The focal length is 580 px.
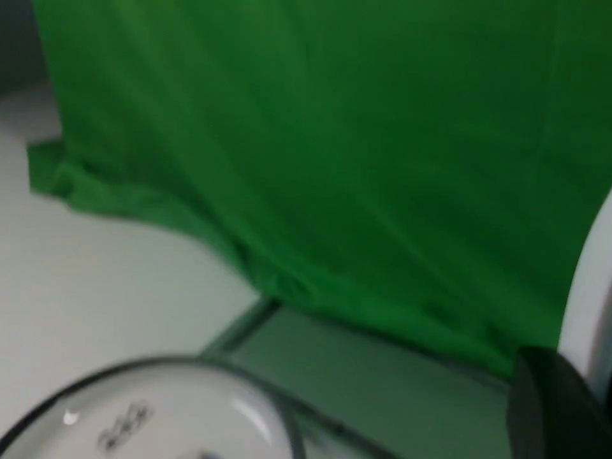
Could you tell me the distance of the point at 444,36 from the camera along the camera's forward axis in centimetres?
29.4

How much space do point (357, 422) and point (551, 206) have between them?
16.0 centimetres

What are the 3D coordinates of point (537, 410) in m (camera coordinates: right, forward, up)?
(0.038, 0.093, -0.030)

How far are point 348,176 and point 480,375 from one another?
0.496ft

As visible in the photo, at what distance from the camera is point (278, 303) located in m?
0.407

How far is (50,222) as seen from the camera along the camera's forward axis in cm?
45.9

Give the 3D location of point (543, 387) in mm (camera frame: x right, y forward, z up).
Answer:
(41, 96, -27)

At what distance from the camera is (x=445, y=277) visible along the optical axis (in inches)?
14.64

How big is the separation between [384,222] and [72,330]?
0.207 meters

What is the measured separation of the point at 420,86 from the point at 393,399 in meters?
0.181

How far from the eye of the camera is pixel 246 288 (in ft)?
1.348

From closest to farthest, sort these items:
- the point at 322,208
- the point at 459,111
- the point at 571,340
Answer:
the point at 571,340, the point at 459,111, the point at 322,208

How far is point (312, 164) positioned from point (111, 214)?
0.187m

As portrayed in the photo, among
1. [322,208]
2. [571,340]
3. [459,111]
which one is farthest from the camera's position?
[322,208]

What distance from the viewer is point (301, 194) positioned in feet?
1.335

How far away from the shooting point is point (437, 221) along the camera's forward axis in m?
0.355

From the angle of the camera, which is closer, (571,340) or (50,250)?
(571,340)

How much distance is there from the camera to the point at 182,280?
413 mm

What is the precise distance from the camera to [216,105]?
413mm

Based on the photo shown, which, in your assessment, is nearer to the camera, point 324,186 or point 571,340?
point 571,340

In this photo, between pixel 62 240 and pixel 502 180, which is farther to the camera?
pixel 62 240

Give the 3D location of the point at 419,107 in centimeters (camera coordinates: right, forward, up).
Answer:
(6.4, 32.2, 6.9)

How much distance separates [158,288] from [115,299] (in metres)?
0.028
